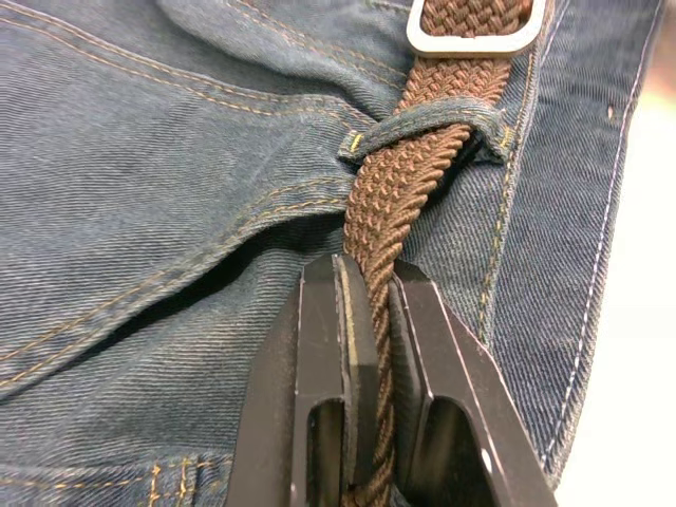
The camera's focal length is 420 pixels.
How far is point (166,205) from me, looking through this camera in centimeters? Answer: 11.1 centimeters
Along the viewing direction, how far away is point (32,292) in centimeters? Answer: 9.6 centimeters
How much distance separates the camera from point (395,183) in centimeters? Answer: 8.8 centimeters
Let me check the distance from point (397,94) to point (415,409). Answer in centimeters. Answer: 9.2 centimeters
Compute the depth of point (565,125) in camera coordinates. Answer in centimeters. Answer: 11.7 centimeters
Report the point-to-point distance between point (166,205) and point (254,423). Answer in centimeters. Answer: 7.4 centimeters
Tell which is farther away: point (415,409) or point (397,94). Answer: point (397,94)
